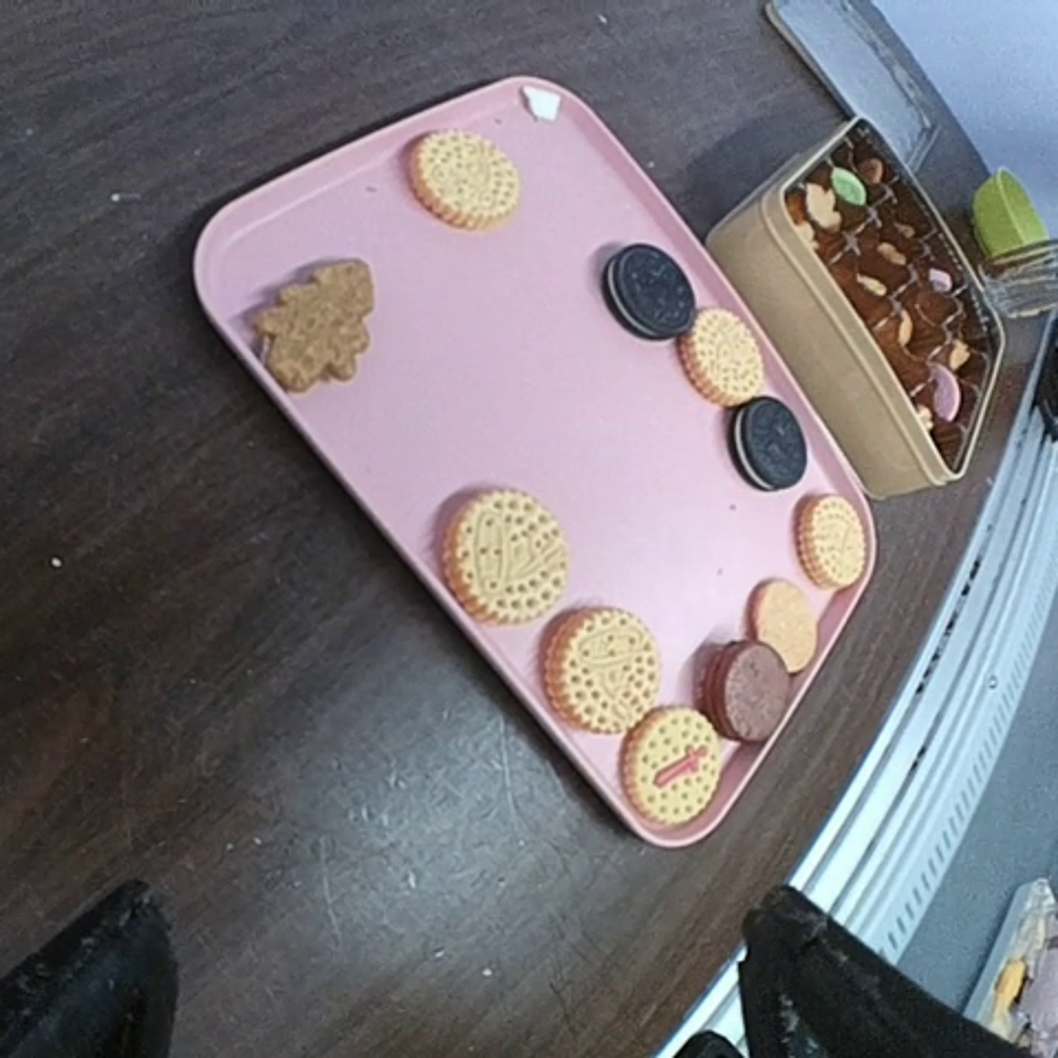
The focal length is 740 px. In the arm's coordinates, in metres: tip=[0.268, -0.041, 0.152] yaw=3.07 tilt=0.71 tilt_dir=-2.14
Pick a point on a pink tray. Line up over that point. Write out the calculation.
Pink tray: at (503, 380)
Spot straight below the gripper: (283, 793)
Gap right in the picture ≈ 0.077 m
Gap up in the picture ≈ 0.153 m
Picture right, in the arm's axes = (cos(yaw), sin(yaw)) = (cos(3.07), sin(3.07)) = (-0.997, 0.072)
Picture up, in the arm's axes = (-sin(yaw), cos(yaw)) = (-0.072, -0.997)
Move = gap right · picture right + gap up · picture up = 0.077 · (-0.997, 0.072) + 0.153 · (-0.072, -0.997) = (-0.088, -0.147) m
New position = tip + move = (0.268, -0.041) + (-0.088, -0.147) = (0.180, -0.188) m
Distance to move = √((-0.088)² + (-0.147)²) = 0.171 m
Lined up before moving (within 0.02 m)? 0.171 ≥ 0.02, so no
